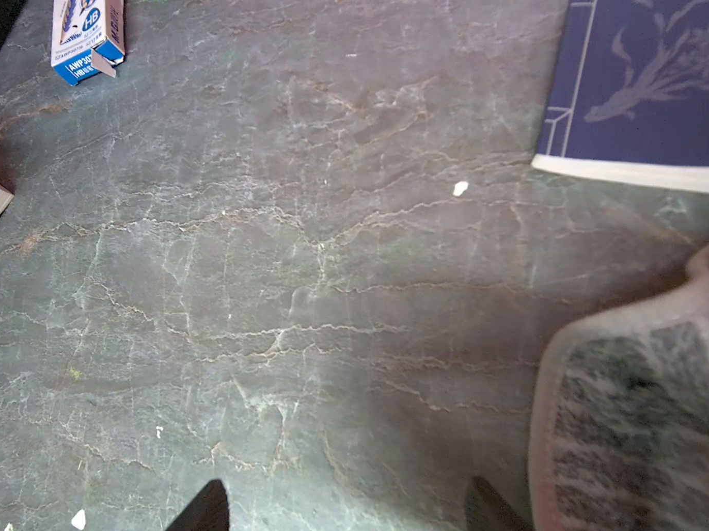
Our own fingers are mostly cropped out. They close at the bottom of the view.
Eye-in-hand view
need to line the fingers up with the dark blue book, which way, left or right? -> Right.
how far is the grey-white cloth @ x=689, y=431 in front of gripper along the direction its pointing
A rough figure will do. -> 19 millimeters.
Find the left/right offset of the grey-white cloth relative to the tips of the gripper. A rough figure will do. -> Right by 107 millimeters.
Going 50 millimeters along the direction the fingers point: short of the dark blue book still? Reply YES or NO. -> YES.
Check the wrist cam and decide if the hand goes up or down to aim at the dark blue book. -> Up.
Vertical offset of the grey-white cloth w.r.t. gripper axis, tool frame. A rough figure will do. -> Up by 7 millimeters.
